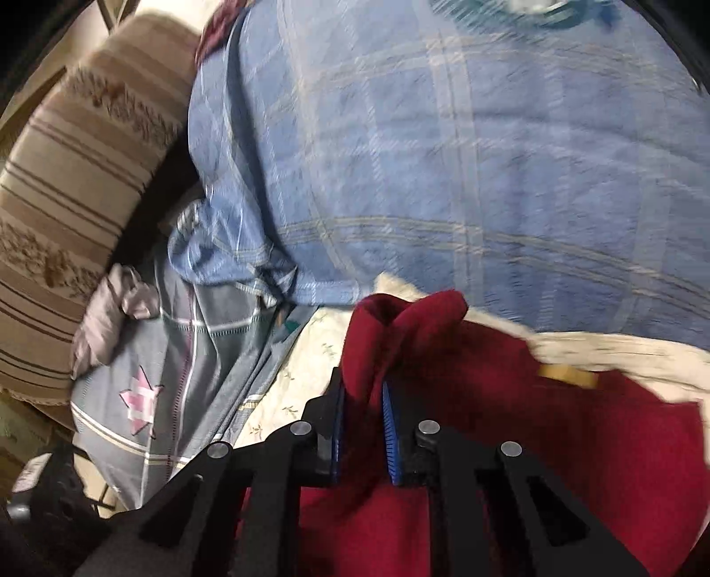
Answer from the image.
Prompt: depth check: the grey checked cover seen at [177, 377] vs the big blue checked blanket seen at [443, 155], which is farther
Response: The grey checked cover

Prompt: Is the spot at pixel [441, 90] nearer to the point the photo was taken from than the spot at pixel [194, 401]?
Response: Yep

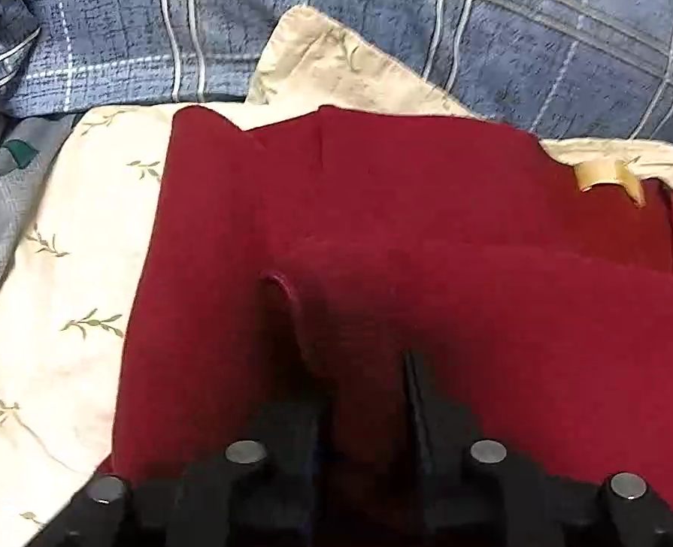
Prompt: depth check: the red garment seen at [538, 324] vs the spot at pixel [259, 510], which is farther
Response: The red garment seen at [538, 324]

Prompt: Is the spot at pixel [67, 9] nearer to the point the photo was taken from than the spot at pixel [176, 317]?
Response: Nope

